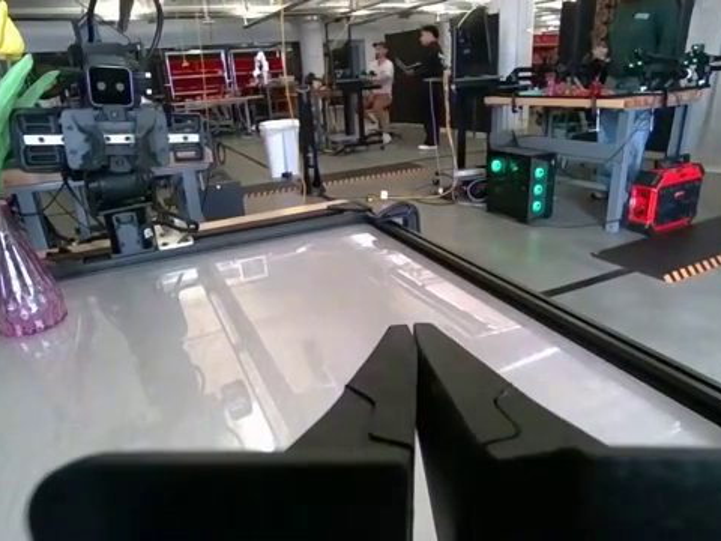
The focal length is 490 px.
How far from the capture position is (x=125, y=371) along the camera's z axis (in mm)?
442

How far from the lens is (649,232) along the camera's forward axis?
3.117m

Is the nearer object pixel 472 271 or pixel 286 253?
pixel 472 271

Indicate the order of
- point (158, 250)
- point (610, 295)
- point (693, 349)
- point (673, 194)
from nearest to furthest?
point (158, 250), point (693, 349), point (610, 295), point (673, 194)

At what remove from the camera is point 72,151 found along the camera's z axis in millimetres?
509

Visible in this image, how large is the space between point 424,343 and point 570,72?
3987 mm

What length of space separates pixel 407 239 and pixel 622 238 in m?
2.846

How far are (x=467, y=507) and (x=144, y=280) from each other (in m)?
0.664

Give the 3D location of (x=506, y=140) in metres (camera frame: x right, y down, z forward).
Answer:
(1.167, -1.037, 3.881)

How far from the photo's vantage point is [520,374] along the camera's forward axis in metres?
0.401

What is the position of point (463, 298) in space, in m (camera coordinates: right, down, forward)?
(0.114, 0.031, 0.544)

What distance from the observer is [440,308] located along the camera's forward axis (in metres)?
0.521

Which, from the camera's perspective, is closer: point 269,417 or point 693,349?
point 269,417

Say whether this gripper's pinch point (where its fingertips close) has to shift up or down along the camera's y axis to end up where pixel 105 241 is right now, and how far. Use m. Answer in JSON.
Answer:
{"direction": "up", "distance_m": 0.066}

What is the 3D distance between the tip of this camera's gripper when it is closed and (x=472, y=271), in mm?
489

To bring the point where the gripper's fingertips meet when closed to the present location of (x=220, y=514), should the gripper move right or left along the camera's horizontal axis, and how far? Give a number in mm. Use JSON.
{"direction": "left", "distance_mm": 19}

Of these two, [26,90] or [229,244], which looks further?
[229,244]

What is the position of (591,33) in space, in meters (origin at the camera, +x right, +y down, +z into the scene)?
(1.650, -1.693, 3.464)

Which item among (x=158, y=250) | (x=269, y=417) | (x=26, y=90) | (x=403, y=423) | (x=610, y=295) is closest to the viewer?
(x=403, y=423)

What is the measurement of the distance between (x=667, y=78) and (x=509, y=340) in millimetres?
3405

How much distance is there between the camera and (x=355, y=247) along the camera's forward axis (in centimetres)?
73.0

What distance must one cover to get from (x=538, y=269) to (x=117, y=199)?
2458mm

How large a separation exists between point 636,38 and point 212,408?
3.736 metres

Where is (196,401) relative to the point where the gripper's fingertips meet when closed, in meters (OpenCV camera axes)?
(-0.143, 0.089, 0.283)

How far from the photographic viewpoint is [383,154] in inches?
215.88

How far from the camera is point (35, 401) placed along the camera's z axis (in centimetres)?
40.5

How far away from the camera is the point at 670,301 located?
89.31 inches
